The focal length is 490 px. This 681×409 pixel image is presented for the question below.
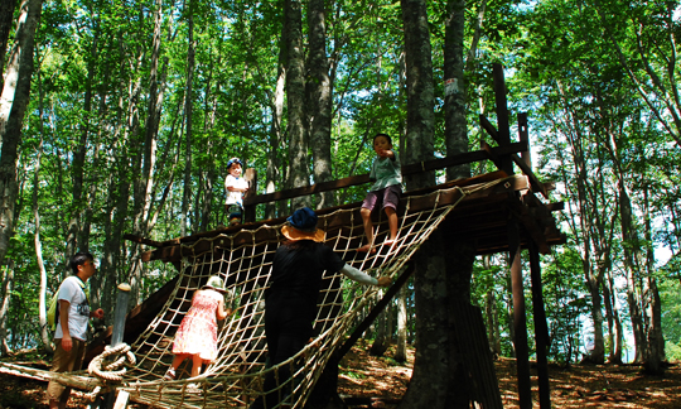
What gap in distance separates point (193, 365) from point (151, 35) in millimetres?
11803

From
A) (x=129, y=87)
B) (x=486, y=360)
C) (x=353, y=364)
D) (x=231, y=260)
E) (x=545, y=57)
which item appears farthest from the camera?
(x=129, y=87)

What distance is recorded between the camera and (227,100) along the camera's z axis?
12.7m

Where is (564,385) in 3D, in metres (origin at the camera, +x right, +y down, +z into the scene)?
(4.36, 3.56, 9.90)

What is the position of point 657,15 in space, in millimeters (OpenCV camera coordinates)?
(5984, -3560, 10069)

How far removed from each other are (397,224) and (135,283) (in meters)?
7.74

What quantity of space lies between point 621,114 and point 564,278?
21.0 ft

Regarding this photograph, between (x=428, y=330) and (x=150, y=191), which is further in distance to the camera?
(x=150, y=191)

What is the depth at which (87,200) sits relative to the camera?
475 inches

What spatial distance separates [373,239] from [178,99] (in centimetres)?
1388

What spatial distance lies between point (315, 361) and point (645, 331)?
15.4 meters

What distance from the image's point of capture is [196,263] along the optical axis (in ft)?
16.1

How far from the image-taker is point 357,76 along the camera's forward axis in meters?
14.6

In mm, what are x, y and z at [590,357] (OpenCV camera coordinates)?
(6299, 3897, 12868)

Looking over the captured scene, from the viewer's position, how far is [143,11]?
12.8 meters

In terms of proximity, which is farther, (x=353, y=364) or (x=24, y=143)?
(x=24, y=143)

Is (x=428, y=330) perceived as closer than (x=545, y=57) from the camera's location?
Yes

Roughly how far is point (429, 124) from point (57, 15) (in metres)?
10.8

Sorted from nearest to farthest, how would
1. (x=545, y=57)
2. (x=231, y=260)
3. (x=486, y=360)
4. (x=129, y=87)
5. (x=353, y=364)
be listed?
1. (x=486, y=360)
2. (x=231, y=260)
3. (x=353, y=364)
4. (x=545, y=57)
5. (x=129, y=87)

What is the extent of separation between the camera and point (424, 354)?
166 inches

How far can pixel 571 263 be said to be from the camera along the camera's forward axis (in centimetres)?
1714

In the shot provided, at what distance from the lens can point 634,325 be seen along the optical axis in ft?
43.7

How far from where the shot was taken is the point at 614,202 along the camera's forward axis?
15264 millimetres
